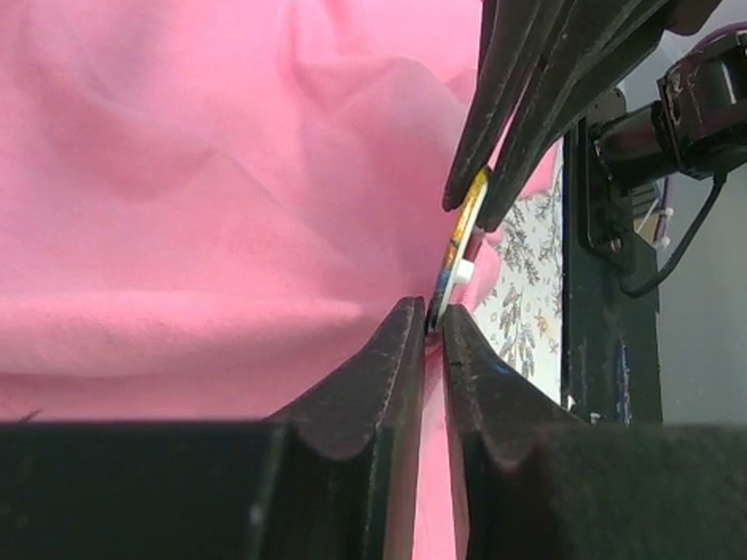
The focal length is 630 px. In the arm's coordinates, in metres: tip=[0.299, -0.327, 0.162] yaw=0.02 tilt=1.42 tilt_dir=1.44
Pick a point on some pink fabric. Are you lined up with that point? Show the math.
Pink fabric: at (207, 50)
Going straight down, the gripper lands at: (432, 313)
Offset right in the image ≈ -0.025 m
Offset up in the image ≈ 0.161 m
Image right, in the arm's axes = (cos(yaw), sin(yaw)) = (cos(0.02), sin(0.02)) = (1.000, 0.020)
Image up, in the arm's axes = (-sin(yaw), cos(yaw)) = (-0.020, 1.000)
Move = offset right × image right + offset up × image up = -0.025 × (1.000, 0.020) + 0.161 × (-0.020, 1.000) = (-0.028, 0.161) m
Target = tip + move = (0.299, -0.327) + (-0.028, 0.161) = (0.271, -0.166) m
Distance to move = √((-0.028)² + 0.161²) = 0.163 m
Lined up (within 0.02 m)? 0.163 ≥ 0.02, so no
